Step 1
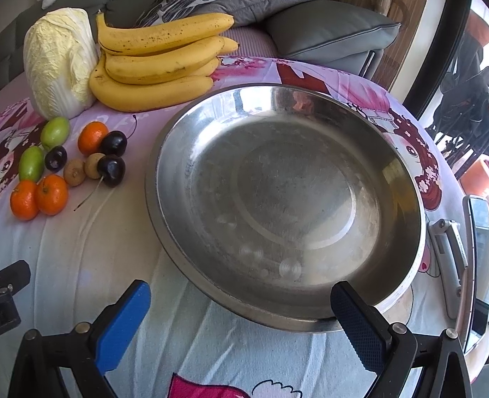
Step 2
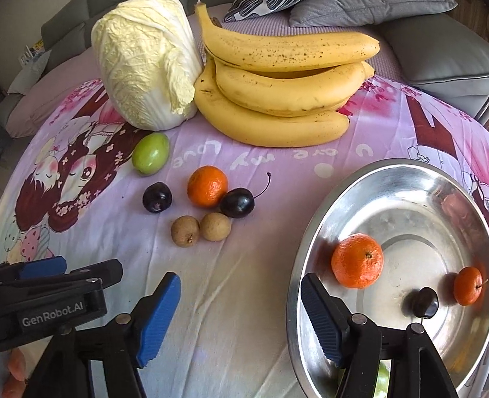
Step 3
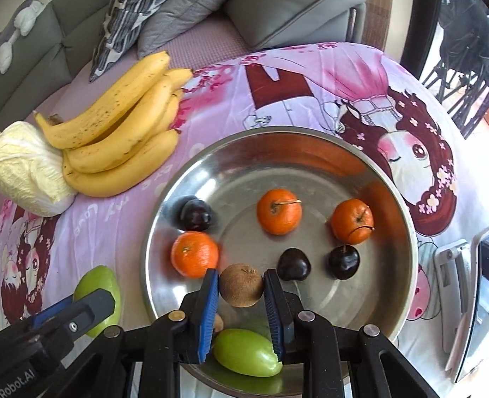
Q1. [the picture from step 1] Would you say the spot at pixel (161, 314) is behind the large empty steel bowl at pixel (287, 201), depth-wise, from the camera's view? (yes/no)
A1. no

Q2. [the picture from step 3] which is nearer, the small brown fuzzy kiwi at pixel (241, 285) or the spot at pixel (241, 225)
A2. small brown fuzzy kiwi at pixel (241, 285)

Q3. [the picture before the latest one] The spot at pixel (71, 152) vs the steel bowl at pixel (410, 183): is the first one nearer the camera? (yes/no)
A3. no

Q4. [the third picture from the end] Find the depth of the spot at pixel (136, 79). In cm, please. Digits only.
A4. 20

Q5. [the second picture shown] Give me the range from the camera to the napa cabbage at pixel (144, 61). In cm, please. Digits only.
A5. 14

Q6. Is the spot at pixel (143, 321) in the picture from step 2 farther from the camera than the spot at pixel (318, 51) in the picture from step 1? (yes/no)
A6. no

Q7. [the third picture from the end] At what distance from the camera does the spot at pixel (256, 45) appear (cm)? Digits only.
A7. 40

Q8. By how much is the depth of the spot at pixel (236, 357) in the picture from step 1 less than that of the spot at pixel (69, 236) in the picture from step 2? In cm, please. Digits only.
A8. 10

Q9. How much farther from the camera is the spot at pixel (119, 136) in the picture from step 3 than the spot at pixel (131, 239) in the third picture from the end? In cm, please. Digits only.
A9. 7

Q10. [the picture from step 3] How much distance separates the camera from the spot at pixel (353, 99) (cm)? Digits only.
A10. 24

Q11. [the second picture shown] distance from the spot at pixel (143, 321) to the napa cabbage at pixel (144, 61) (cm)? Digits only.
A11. 18

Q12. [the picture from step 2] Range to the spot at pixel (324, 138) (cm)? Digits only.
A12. 20

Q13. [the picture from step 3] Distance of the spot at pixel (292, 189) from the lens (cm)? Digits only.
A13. 20

